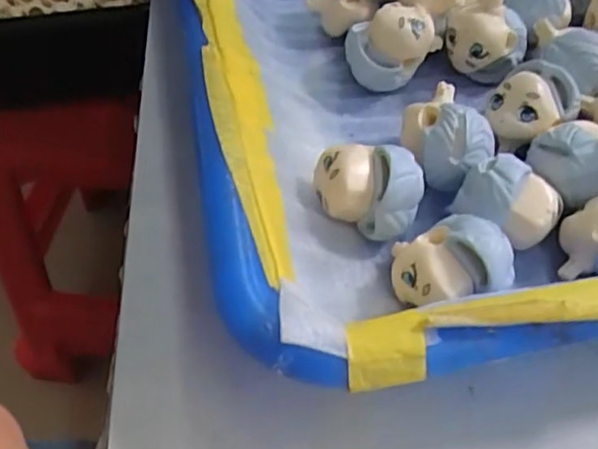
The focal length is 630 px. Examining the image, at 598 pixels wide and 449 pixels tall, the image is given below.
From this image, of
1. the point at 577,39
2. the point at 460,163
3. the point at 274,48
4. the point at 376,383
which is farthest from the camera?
the point at 274,48

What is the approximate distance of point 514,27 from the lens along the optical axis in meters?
0.194

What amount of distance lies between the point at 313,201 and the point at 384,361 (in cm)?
5.7

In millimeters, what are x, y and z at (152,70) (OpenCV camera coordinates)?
(-48, -51, 212)

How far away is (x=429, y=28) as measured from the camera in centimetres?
19.3

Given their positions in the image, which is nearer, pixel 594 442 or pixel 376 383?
pixel 376 383

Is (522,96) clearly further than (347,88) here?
No

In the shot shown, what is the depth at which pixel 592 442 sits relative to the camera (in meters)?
0.139

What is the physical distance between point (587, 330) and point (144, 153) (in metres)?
0.137

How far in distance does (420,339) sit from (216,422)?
0.154 feet

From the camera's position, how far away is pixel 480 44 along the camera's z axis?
7.48 inches

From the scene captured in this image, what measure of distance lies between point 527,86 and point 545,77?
0.012 m

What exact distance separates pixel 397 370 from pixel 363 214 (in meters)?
0.051

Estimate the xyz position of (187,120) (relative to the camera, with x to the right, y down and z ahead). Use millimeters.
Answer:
(-31, -29, 178)

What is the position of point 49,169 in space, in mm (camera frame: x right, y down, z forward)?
(-249, -54, 644)

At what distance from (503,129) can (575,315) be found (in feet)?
0.239

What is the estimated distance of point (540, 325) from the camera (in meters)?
0.123

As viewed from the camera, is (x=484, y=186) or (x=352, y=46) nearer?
(x=484, y=186)

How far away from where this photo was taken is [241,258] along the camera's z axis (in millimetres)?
132

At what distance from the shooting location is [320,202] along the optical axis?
0.163 meters

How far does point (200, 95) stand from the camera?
172 mm

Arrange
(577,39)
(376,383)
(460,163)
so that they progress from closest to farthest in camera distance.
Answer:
1. (376,383)
2. (460,163)
3. (577,39)

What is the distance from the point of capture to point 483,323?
0.121 m
